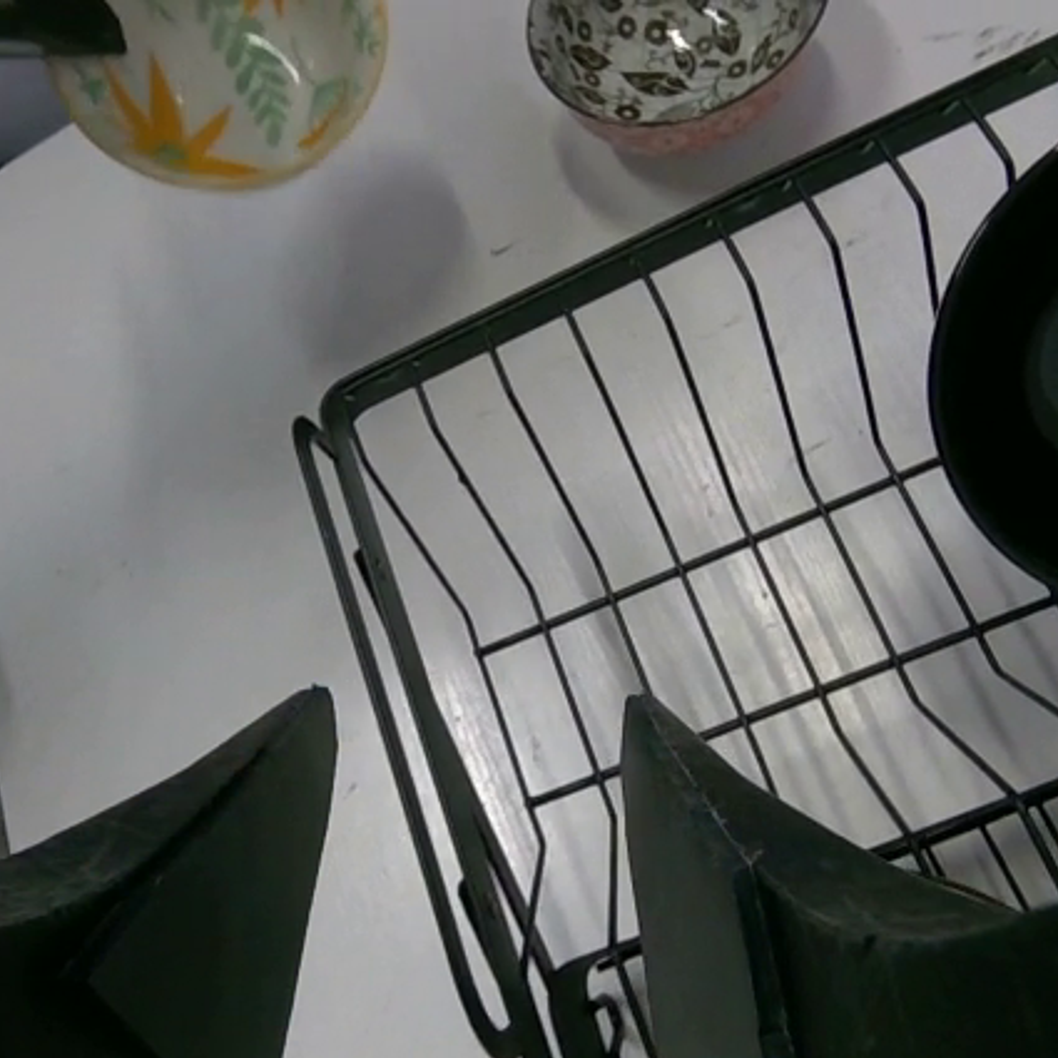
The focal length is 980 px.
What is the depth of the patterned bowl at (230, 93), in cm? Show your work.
True size ≈ 11.0 cm
Edges: (63, 94), (372, 94)
Apparent size = 372 − 63 = 309 px
Depth = focal length × true size / apparent size = 980 × 11.0 / 309 = 34.9 cm
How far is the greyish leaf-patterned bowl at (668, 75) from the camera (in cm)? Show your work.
True size ≈ 9.8 cm
Edges: (538, 77), (790, 77)
Apparent size = 790 − 538 = 252 px
Depth = focal length × true size / apparent size = 980 × 9.8 / 252 = 38.1 cm
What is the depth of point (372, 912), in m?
0.375
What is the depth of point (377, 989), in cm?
36.7
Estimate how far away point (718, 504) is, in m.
0.375
